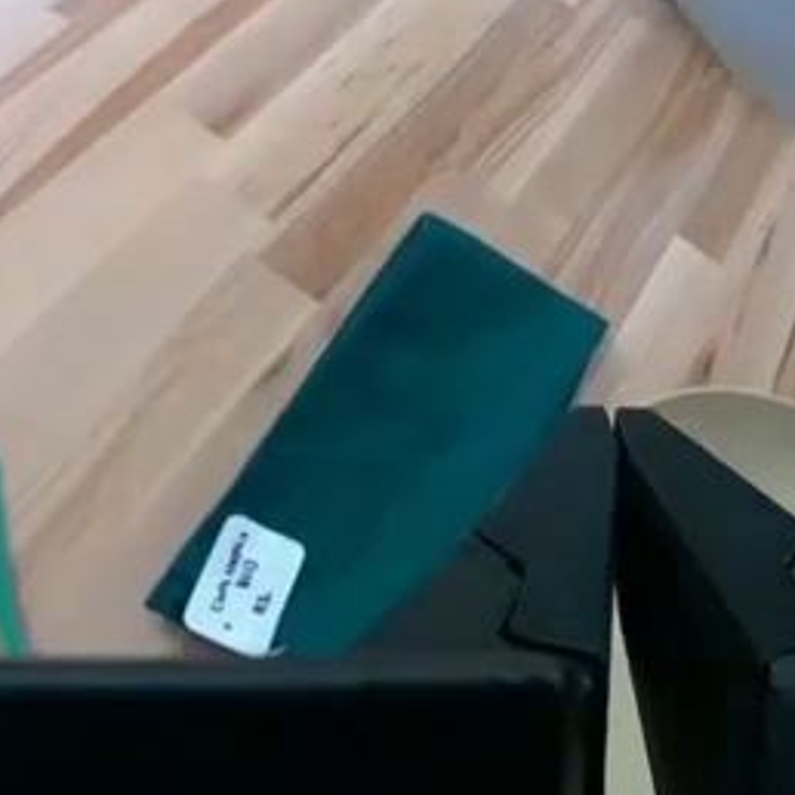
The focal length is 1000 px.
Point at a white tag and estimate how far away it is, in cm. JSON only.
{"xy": [254, 565], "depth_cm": 40.0}
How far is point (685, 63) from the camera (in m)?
0.677
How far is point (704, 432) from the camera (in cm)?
50.2
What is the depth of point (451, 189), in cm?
54.9
